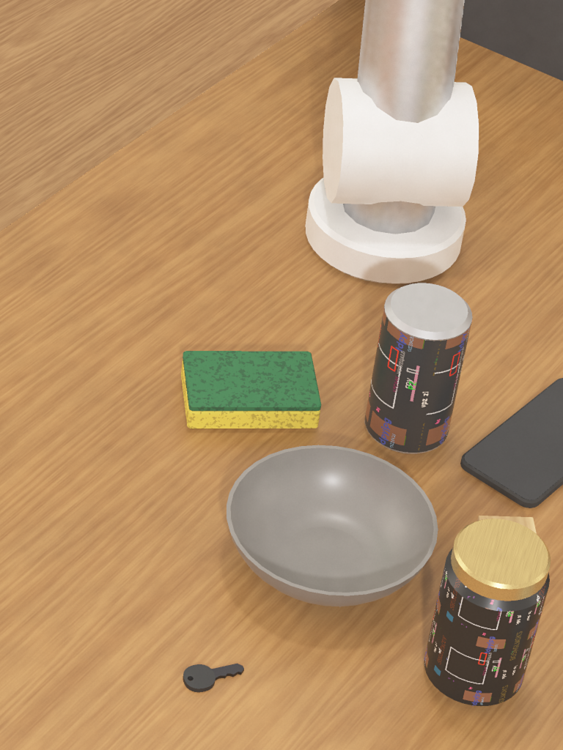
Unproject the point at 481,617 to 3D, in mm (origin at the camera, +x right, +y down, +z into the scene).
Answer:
(129, 157, 1305)

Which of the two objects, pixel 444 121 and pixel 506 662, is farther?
pixel 444 121

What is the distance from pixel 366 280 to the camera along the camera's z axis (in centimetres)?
171.0

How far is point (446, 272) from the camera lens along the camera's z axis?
173.4 centimetres

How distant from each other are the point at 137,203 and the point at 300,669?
0.543 meters

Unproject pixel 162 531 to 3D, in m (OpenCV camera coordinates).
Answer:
(-0.086, 0.114, 1.462)

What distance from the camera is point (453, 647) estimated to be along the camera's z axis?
1.334 m

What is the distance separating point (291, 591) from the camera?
1.380m

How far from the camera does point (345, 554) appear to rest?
145.7 centimetres

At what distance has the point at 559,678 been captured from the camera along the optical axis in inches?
54.83

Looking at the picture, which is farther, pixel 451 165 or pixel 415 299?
pixel 451 165

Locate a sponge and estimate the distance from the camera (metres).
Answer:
[250,390], 1.552 metres

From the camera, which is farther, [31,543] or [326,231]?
[326,231]

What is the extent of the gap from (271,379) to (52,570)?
24.9 centimetres

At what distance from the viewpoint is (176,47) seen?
3413 mm

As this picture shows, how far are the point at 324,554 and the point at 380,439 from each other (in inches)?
5.20

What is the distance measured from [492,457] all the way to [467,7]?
636mm

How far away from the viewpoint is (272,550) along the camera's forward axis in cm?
145.2

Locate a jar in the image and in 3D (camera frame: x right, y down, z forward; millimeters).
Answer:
(487, 611), at (133, 153, 1300)
